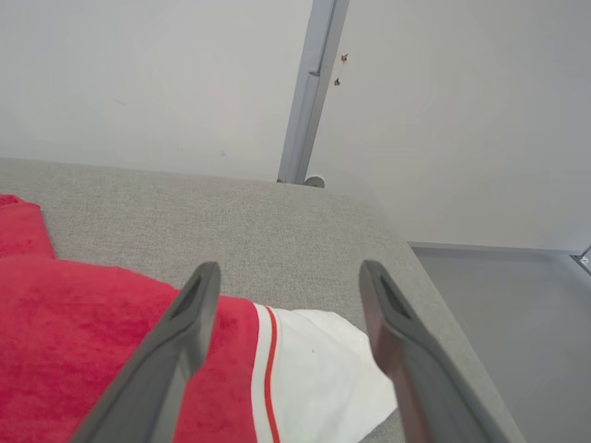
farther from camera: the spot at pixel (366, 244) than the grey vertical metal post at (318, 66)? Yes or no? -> No.
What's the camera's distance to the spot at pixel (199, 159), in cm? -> About 54.7 cm.
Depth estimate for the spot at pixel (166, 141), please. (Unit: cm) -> About 51.3 cm from the camera.
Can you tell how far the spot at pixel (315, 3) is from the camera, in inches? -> I'd estimate 18.4 in.
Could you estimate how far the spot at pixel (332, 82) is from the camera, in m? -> Close to 0.555 m.
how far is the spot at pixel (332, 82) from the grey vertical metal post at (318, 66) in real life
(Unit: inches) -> About 1.6 in.
